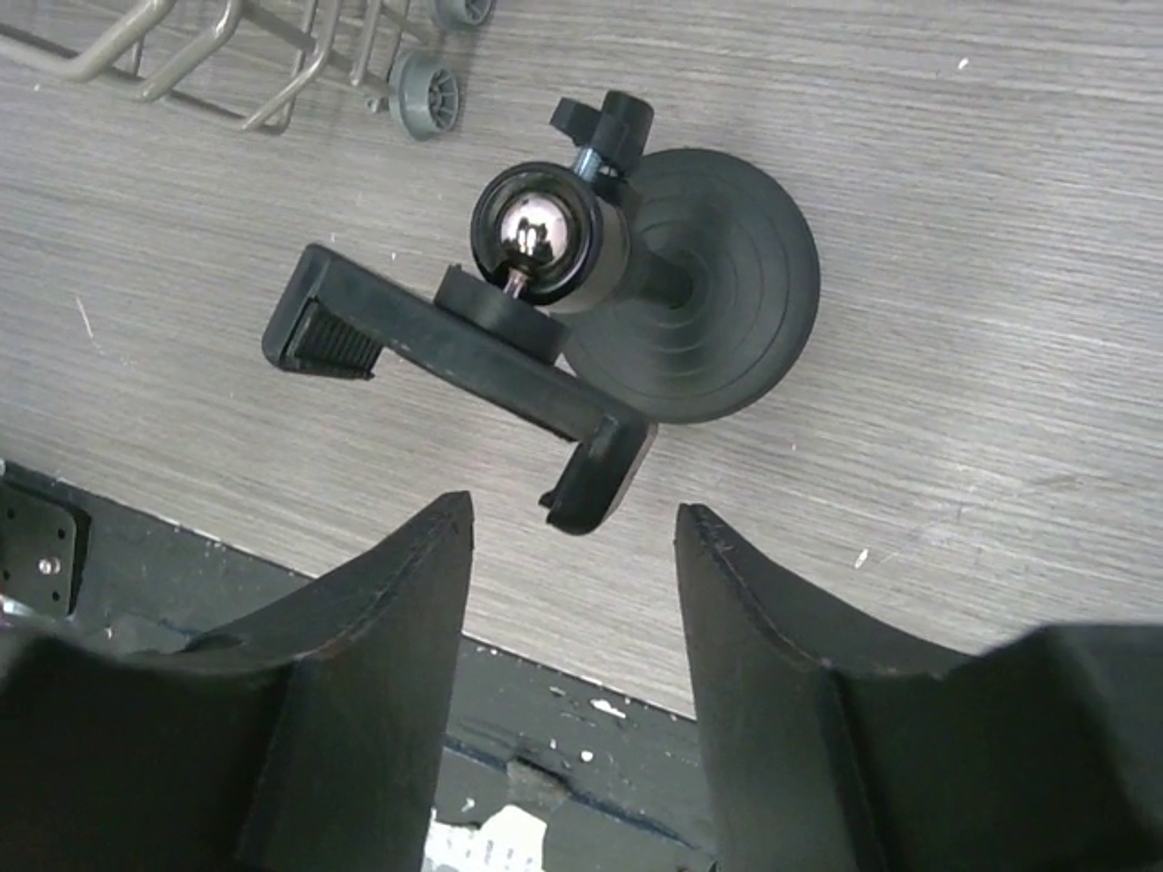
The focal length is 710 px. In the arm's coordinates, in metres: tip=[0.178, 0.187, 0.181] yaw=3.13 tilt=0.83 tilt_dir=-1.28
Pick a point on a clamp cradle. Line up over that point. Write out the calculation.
Clamp cradle: at (455, 364)
Where the gripper would land: (697, 443)
Gap right in the picture ≈ -0.012 m
Gap up in the picture ≈ 0.033 m
Picture right, in the arm's axes = (cos(yaw), sin(yaw)) = (cos(3.13), sin(3.13)) = (-1.000, 0.012)
Picture up, in the arm's axes = (-sin(yaw), cos(yaw)) = (-0.012, -1.000)
Move = gap right · picture right + gap up · picture up = -0.012 · (-1.000, 0.012) + 0.033 · (-0.012, -1.000) = (0.012, -0.033) m
Target = tip + move = (0.178, 0.187) + (0.012, -0.033) = (0.190, 0.154) m
Distance to move = √(0.012² + (-0.033)²) = 0.035 m
Lined up before moving (within 0.02 m)? 0.035 ≥ 0.02, so no
